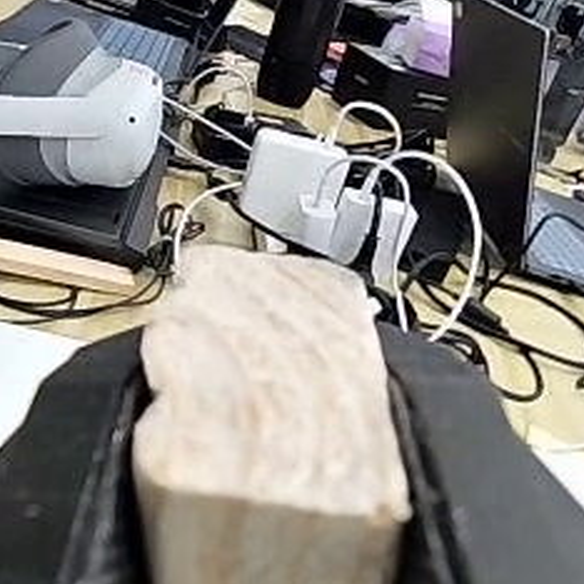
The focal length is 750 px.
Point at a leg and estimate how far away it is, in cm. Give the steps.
Location: (265, 527)
Edges: (153, 575), (393, 575)
Size in pixels = 393 − 153 = 240 px
Actual size ≈ 2.1 cm
Depth = focal length × actual size ÷ size in pixels = 750 × 2.1 ÷ 240 = 6.6 cm
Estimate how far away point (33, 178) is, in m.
0.567
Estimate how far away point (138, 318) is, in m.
0.518
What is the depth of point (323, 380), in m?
0.073
